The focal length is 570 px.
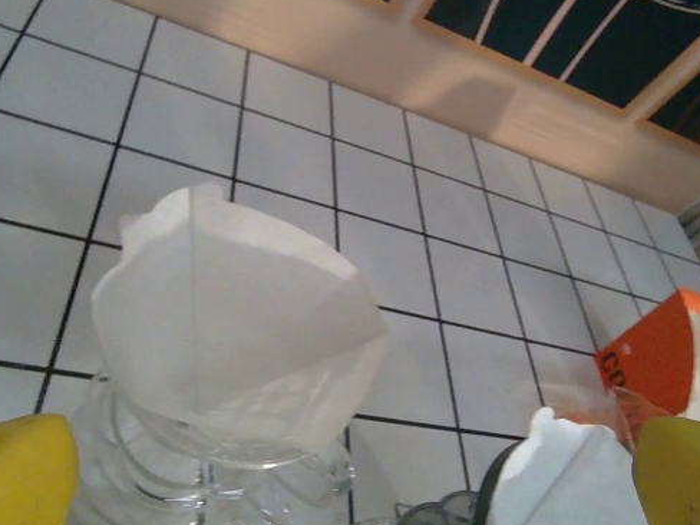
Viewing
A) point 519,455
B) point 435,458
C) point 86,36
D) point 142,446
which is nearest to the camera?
point 519,455

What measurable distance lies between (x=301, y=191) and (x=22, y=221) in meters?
0.234

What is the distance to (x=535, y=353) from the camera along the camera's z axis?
1.804 feet

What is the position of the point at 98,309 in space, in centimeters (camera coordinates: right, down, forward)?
(-8.1, 1.5, 18.3)

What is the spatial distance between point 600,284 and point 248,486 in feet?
1.612

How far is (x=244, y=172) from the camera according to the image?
508mm

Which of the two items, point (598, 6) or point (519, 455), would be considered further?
point (598, 6)

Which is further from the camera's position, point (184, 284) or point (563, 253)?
point (563, 253)

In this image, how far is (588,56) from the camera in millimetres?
654

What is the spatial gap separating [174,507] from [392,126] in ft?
1.543

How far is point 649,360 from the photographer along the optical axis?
516 millimetres

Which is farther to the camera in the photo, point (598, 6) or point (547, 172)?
point (547, 172)

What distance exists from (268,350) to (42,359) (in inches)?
6.98

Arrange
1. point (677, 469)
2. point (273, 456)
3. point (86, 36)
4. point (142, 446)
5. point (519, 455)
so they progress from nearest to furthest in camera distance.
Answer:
point (677, 469) → point (273, 456) → point (519, 455) → point (142, 446) → point (86, 36)

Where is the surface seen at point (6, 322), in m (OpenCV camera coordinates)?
(-0.210, 0.036, 0.345)

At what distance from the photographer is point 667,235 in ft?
2.715

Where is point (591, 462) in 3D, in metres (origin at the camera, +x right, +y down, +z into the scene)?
(0.102, 0.084, 0.242)

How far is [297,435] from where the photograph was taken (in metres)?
0.203

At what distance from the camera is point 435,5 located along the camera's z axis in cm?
59.1

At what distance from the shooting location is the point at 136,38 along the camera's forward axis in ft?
1.780

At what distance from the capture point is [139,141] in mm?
473

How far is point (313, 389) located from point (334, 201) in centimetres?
33.1

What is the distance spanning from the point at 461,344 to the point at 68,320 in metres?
0.319
